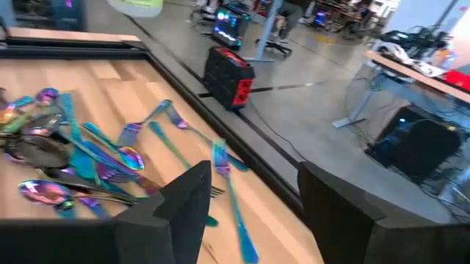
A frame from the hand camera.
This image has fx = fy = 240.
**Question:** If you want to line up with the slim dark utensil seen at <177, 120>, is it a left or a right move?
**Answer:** Left.

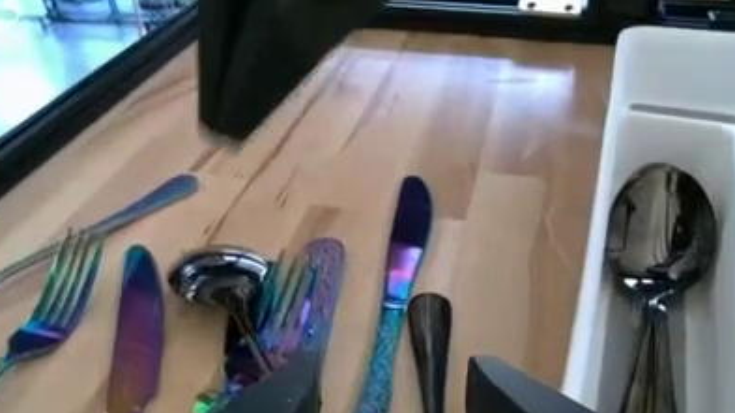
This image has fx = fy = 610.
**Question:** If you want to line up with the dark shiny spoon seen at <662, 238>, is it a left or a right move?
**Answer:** Right.

